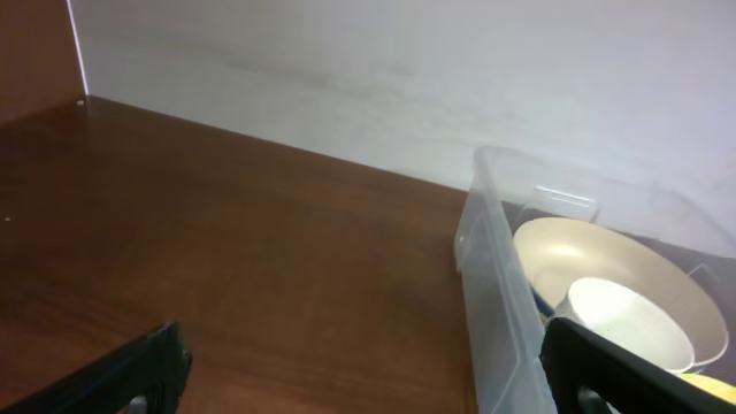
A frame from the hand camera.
Could you estimate how far the spot at pixel (533, 176) is from the camera?
472 millimeters
Which one is closer to the lens, the spot at pixel (669, 366) or the spot at pixel (392, 395), in this image?
The spot at pixel (669, 366)
What distance separates the spot at pixel (681, 174) from the camera?
585 millimeters
The spot at pixel (396, 313) vs the spot at pixel (76, 124): is the first one nearer the camera? True or false?
True
Does the spot at pixel (719, 68) sit beyond the 800 millimeters mark from the camera? True or false?
False
Tell me the distance between the spot at pixel (392, 395) and the spot at pixel (76, 124).
603 millimeters
What's the straight distance from the spot at pixel (533, 176) over to the spot at pixel (396, 313)?
247 millimeters
